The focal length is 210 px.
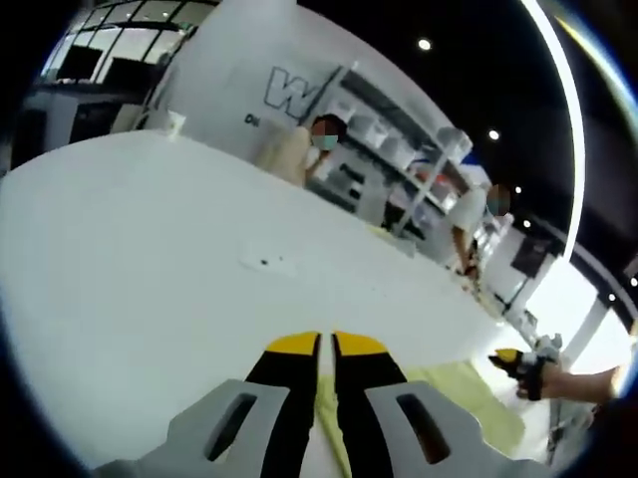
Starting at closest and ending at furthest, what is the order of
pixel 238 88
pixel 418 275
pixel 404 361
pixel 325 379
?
pixel 325 379
pixel 404 361
pixel 418 275
pixel 238 88

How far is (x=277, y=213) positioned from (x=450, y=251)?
1.350 metres

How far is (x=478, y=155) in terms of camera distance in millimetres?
2862

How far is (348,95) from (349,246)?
7.553ft

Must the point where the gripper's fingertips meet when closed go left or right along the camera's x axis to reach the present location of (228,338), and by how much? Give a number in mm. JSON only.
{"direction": "left", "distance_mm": 78}

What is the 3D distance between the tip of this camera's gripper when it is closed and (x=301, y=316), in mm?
114

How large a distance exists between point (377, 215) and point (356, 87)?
4.733ft

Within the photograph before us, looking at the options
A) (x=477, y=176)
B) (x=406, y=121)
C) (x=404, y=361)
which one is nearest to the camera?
(x=404, y=361)

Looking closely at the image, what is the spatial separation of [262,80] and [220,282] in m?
2.425

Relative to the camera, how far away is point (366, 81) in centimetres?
157.9

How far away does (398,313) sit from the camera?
0.362 m

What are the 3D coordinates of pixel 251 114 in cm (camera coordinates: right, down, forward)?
(-79.7, -138.3, 193.7)

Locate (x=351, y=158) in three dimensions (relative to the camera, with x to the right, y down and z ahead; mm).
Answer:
(333, -1011, 2495)

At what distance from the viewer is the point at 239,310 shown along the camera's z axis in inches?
7.33

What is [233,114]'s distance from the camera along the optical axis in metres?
1.845

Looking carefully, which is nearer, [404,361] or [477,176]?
[404,361]

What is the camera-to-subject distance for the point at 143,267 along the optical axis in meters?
0.147

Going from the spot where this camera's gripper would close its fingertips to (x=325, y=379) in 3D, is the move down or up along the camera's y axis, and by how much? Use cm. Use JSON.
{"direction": "down", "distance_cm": 7.7}

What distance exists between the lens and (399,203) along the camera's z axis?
2.849m

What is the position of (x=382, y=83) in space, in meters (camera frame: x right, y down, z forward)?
(0.721, -1.964, 2.055)

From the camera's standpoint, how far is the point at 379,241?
2.601 ft

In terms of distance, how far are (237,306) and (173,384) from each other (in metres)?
0.106

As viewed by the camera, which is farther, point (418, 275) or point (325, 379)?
point (418, 275)

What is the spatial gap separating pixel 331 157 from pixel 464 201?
1625 mm

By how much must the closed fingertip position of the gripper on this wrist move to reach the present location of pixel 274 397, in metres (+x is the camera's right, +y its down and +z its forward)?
(-0.013, 0.000, -0.071)

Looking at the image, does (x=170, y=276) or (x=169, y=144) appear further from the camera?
(x=169, y=144)

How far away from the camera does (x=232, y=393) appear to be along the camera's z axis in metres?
0.052
